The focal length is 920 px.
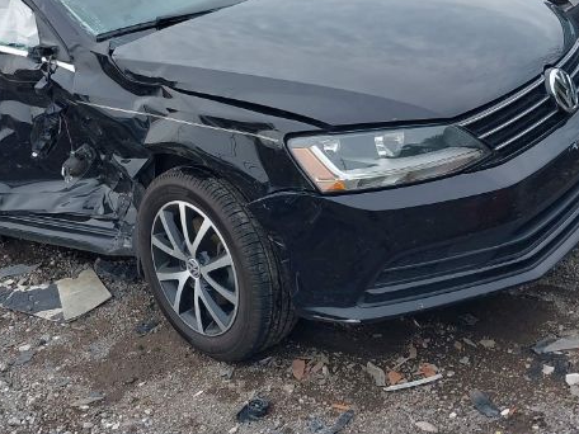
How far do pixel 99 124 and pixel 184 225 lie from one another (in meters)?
0.54

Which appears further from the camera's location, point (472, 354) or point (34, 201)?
point (34, 201)

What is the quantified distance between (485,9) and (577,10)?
10.8 feet

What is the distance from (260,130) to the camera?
118 inches

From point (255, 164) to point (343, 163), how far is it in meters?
0.29

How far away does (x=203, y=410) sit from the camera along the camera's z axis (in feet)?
10.8

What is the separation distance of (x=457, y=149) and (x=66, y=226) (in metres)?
1.73

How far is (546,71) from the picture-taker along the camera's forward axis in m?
3.26

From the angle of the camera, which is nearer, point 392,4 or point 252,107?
point 252,107

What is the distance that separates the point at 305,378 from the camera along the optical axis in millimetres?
3350

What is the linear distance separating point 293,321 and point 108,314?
106 cm

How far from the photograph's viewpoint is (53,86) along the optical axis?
11.7 ft

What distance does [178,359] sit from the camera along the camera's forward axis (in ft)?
11.8

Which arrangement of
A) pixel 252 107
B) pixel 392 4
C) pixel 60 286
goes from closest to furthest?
1. pixel 252 107
2. pixel 392 4
3. pixel 60 286

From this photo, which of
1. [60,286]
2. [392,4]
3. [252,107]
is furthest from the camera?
[60,286]

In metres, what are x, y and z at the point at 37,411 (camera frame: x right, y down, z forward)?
(-0.94, 0.73, 3.43)

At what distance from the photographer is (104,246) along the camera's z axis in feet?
12.1

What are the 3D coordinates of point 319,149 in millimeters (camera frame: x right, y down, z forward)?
(93, -215, 2931)

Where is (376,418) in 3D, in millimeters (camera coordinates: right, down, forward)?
(277, 648, 3094)

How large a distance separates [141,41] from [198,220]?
75 centimetres

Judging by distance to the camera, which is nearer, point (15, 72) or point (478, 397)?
point (478, 397)

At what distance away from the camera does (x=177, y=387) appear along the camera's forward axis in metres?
3.43

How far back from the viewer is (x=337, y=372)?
335 centimetres
